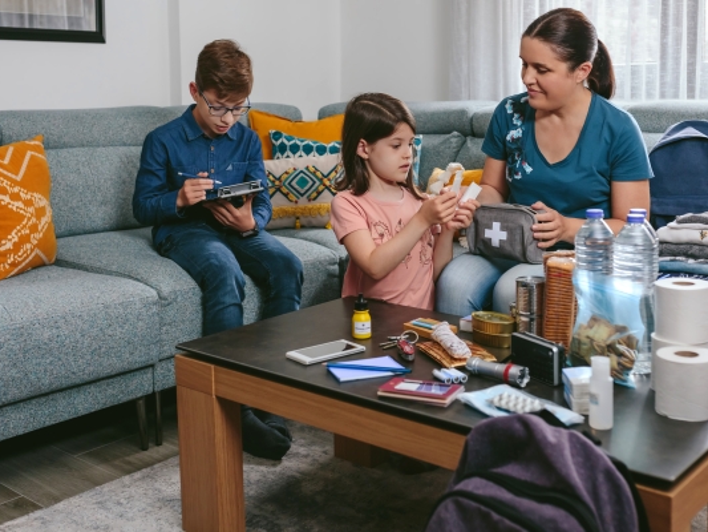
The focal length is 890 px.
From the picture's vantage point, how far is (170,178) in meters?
2.63

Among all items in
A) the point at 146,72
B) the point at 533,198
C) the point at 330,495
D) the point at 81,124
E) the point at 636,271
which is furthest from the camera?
the point at 146,72

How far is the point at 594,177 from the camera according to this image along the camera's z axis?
221 cm

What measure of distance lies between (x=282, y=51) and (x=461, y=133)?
1.25 meters

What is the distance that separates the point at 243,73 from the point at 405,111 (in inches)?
21.9

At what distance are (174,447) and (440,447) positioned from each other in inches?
45.9

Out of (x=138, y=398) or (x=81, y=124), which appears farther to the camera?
(x=81, y=124)

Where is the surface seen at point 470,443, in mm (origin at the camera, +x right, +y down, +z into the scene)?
(143, 218, 1084)

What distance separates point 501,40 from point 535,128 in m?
1.52

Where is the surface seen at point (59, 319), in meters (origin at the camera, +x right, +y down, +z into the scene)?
(-0.68, 0.12, 2.06)

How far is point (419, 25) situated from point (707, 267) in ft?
7.45

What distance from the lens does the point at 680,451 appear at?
1.15 metres

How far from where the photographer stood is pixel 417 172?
3.16 m

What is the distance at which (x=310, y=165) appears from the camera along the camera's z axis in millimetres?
3019

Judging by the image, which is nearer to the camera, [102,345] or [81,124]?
[102,345]

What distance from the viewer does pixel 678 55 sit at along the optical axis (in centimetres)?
326

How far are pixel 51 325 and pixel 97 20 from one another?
1690mm

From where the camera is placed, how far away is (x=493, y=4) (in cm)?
373

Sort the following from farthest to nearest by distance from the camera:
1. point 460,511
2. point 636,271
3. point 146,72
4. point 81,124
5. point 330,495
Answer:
1. point 146,72
2. point 81,124
3. point 330,495
4. point 636,271
5. point 460,511

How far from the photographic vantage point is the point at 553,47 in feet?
6.91

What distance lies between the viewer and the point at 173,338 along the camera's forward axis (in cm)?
231

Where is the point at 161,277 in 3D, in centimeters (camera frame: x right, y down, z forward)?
(-50, 3, 233)

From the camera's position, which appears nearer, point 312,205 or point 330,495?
point 330,495
